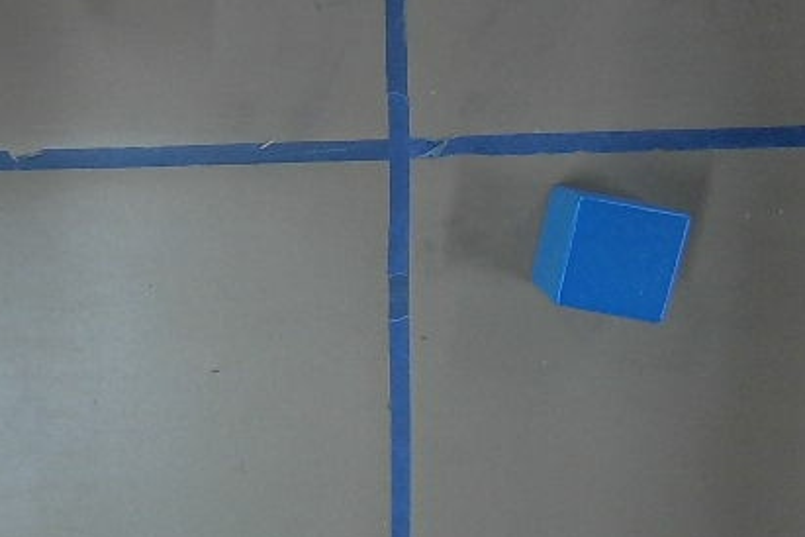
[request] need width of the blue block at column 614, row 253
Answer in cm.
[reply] About 6.3 centimetres
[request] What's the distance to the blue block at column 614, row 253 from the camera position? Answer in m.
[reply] About 0.393 metres
